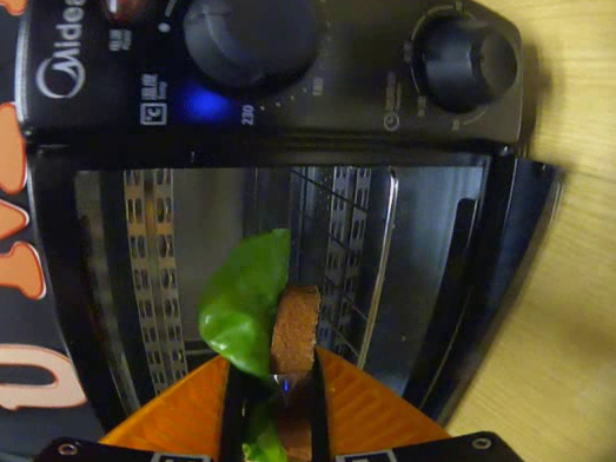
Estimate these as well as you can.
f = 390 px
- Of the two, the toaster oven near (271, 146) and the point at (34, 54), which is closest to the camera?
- The point at (34, 54)
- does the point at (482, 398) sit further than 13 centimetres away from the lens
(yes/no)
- Yes
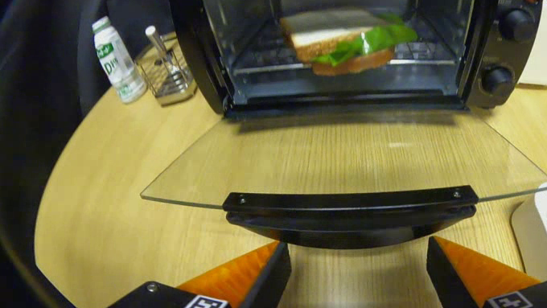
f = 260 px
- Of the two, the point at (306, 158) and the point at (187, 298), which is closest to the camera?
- The point at (187, 298)
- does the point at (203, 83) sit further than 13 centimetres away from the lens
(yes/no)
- Yes
